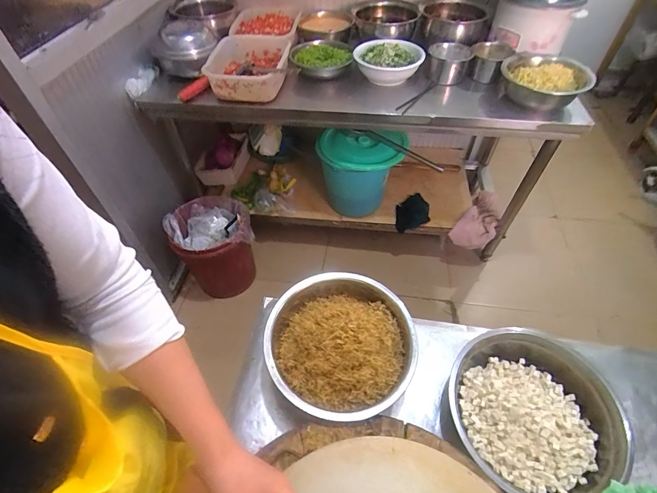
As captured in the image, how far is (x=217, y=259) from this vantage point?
1426 mm

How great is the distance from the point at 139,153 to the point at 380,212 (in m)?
1.030

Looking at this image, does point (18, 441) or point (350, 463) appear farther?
point (350, 463)

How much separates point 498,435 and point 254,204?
134.4 centimetres

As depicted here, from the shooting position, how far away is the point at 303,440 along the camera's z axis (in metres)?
0.475

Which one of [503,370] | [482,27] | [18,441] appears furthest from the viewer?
[482,27]

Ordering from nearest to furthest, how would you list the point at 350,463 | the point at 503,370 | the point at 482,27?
1. the point at 350,463
2. the point at 503,370
3. the point at 482,27

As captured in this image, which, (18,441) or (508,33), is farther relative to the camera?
(508,33)

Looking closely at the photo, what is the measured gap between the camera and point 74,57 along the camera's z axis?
127.0 cm

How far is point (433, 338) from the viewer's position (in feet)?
2.162

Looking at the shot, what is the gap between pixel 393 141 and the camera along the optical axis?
144.0 centimetres

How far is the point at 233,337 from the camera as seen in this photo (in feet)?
5.234

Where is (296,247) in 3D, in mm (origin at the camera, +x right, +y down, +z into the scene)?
(-166, 7, 1855)

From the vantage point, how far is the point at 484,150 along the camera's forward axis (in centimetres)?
197.4

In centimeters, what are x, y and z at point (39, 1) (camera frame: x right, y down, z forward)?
(-129.3, -109.7, 158.1)

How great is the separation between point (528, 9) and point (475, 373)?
136.4 centimetres

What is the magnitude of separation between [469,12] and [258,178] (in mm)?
1205

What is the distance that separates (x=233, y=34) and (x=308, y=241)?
101.8cm

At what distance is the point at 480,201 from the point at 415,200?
1.168 ft

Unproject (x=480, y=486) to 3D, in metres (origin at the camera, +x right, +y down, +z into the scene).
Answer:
(0.183, 0.288, 0.425)

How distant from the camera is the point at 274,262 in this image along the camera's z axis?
1802 mm

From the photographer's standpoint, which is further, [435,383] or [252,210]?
[252,210]

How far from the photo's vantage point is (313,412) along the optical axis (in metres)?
0.482
